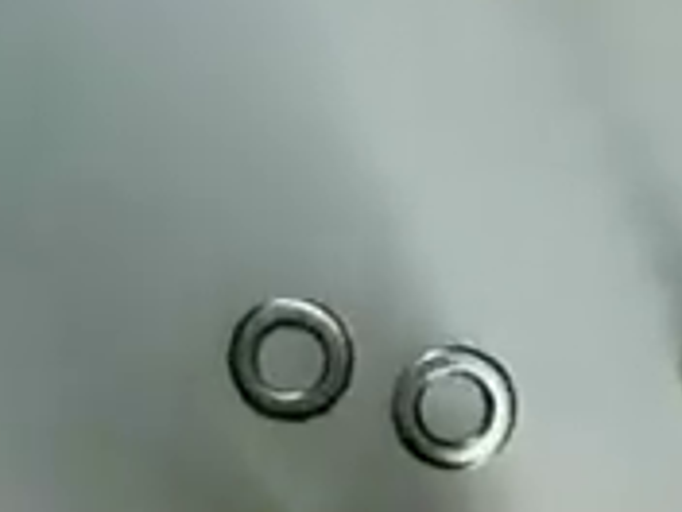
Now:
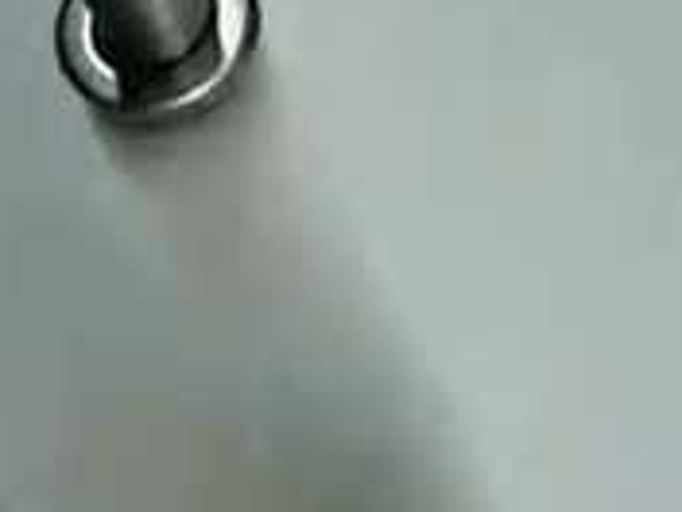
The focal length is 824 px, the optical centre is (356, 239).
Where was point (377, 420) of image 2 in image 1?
out of view
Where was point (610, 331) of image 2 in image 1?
out of view
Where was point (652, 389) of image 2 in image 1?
out of view
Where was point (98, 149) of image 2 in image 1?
out of view
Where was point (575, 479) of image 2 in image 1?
out of view
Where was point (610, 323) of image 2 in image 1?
out of view
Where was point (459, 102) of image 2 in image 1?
out of view
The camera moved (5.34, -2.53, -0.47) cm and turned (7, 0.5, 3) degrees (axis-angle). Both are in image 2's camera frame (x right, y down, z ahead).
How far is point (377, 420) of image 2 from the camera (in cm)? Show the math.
Same point in image 1: out of view, so can't triangulate
Estimated depth ~ 13.9 cm
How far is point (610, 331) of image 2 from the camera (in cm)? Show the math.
Same point in image 1: out of view, so can't triangulate
Estimated depth ~ 14.4 cm
